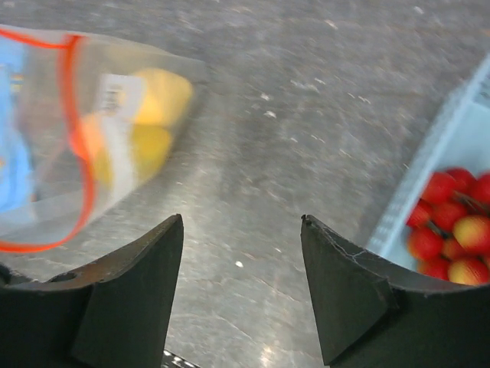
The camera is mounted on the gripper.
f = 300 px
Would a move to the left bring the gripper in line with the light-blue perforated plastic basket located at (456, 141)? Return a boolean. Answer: False
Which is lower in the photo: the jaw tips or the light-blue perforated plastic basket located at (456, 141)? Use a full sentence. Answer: In the photo, the jaw tips appear lower than the light-blue perforated plastic basket located at (456, 141).
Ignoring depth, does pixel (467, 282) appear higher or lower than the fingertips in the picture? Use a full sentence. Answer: Pixel (467, 282) is lower in the picture.
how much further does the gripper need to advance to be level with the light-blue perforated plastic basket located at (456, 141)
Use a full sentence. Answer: Only counting the approach direction, the light-blue perforated plastic basket located at (456, 141) is forward of the fingertip plane by 7.4 inches.
